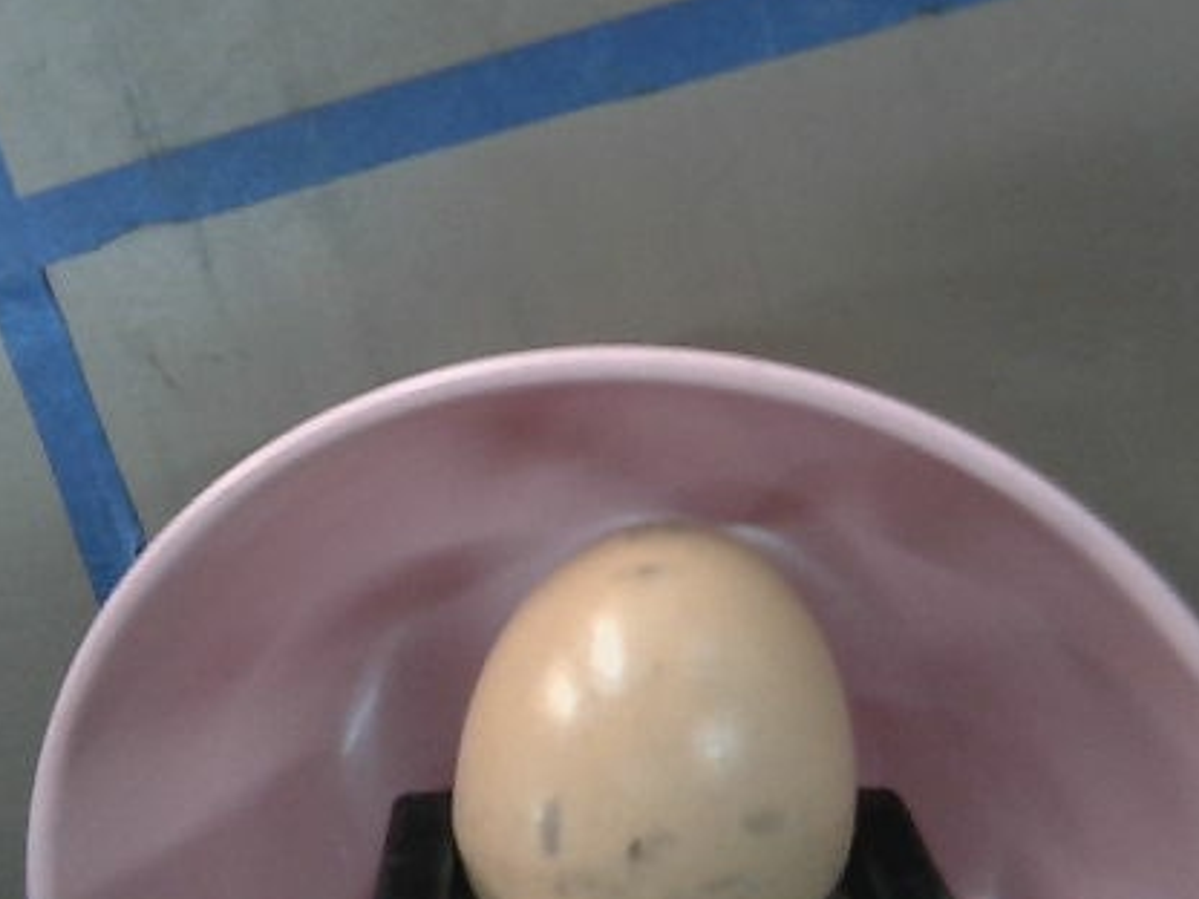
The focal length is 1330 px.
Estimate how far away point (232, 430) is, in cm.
19.2
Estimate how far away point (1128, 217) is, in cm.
16.6
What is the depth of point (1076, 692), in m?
0.151
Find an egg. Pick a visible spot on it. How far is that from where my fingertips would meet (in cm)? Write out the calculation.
Where the fingertips would meet: pixel (641, 872), depth ≈ 16.0 cm
Egg: pixel (655, 779), depth ≈ 12.9 cm
Forward = object depth − fingertip depth = 12.9 − 16.0 = -3.1 cm
Right of the fingertips ≈ -0.1 cm
Down from the fingertips ≈ -2.1 cm
Total distance = √(forward² + right² + down²) = √((-3.1)² + (-0.1)² + (-2.1)²) = 3.7 cm
